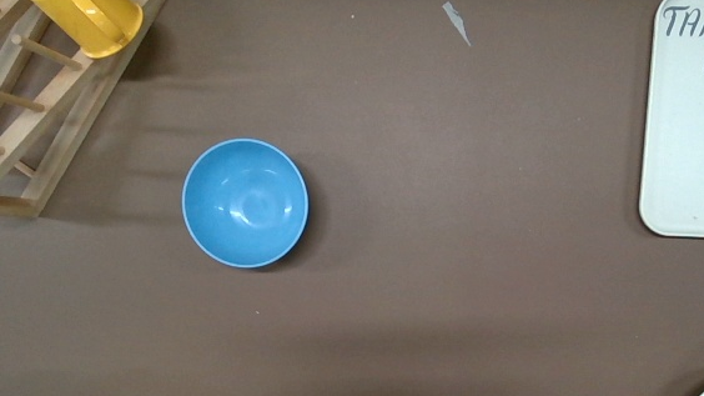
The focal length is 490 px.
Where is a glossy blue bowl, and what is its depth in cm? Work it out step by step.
Pixel: (245, 194)
Edges: (245, 139), (245, 266)
Span in pixels = 266 - 139 = 127 px
Actual span ≈ 13.6 cm
Depth = focal length × actual span / span in pixels = 490 × 13.6 / 127 = 52.5 cm
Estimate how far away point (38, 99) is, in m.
0.499
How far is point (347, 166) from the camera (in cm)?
54.7
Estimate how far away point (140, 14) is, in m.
0.489
